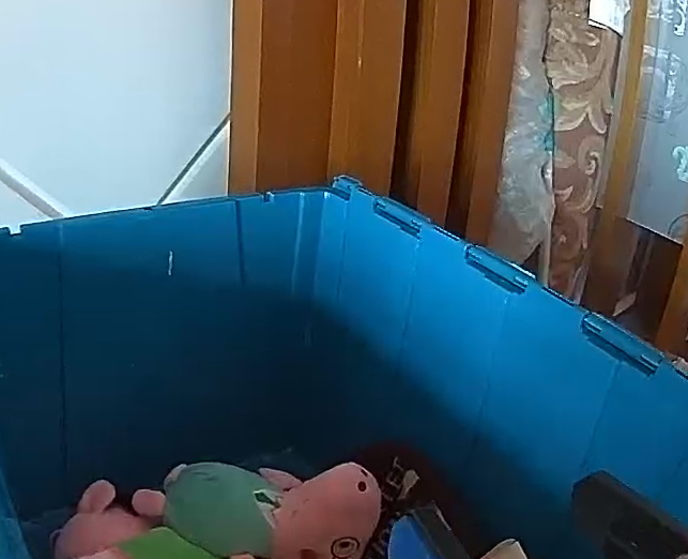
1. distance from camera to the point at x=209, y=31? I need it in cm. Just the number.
83.5
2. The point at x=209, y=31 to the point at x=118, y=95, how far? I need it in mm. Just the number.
159
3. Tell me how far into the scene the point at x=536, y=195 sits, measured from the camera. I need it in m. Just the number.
1.181
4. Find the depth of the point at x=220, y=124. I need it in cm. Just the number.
90.1
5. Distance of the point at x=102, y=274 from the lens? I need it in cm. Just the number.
55.9
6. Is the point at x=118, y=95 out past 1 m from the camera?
no
